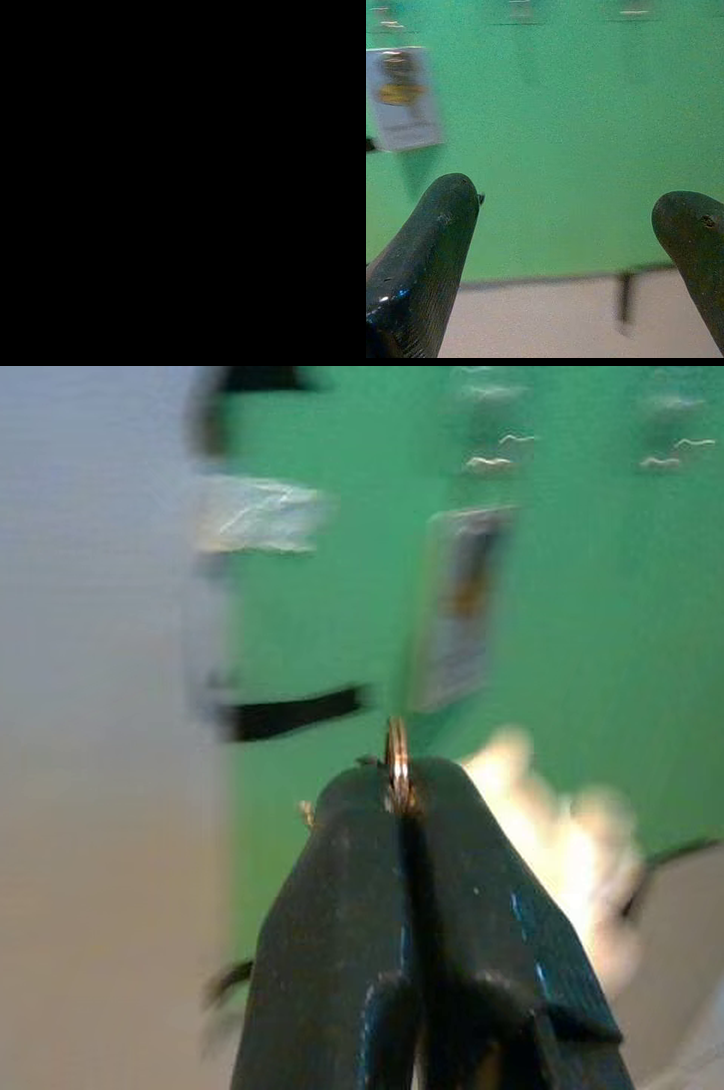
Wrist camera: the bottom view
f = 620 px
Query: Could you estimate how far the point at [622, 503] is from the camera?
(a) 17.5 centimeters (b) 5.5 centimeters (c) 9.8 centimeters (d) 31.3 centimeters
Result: (d) 31.3 centimeters
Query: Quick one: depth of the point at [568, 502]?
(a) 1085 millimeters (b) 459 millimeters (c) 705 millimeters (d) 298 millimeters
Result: (d) 298 millimeters
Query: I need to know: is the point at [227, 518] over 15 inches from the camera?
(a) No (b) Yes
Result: (a) No
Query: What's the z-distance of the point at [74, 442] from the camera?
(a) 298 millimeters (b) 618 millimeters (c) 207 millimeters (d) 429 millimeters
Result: (c) 207 millimeters
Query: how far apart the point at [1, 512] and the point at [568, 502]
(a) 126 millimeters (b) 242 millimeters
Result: (b) 242 millimeters
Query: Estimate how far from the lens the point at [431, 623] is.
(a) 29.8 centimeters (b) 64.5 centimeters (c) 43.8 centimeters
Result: (a) 29.8 centimeters
